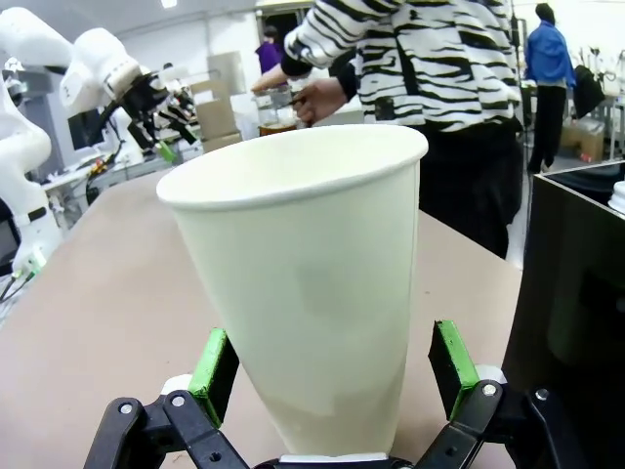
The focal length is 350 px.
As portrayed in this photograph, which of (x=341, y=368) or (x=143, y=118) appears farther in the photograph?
(x=143, y=118)

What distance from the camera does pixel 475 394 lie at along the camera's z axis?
0.088 meters

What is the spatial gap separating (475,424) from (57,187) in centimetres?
258.5

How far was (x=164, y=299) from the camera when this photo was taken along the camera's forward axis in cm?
34.9

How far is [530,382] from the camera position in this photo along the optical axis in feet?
0.457

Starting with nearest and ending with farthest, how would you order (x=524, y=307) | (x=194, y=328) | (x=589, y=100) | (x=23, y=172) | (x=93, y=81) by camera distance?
(x=524, y=307), (x=194, y=328), (x=93, y=81), (x=23, y=172), (x=589, y=100)

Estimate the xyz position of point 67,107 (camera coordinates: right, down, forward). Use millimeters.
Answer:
(-504, -279, 571)

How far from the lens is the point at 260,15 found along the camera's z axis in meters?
5.595

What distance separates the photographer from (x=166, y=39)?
520.9 cm

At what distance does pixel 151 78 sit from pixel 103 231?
30.2cm

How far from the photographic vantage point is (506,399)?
8.7 cm

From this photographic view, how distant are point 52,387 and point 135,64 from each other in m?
0.564

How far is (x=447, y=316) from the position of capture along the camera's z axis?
26.1 centimetres

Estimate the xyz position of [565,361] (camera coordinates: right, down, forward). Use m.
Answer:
(0.104, 0.048, 0.114)

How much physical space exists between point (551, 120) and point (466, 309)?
138.76 inches

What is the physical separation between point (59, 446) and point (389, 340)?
0.254 metres

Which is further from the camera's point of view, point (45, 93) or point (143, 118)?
point (45, 93)

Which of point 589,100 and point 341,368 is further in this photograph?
point 589,100

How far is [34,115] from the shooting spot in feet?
14.409

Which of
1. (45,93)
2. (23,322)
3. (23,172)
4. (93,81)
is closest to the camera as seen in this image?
(23,322)

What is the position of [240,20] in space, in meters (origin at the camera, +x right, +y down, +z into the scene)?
(-1.297, -4.029, 5.443)

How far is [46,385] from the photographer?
240mm

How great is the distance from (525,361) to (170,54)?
6.747 meters
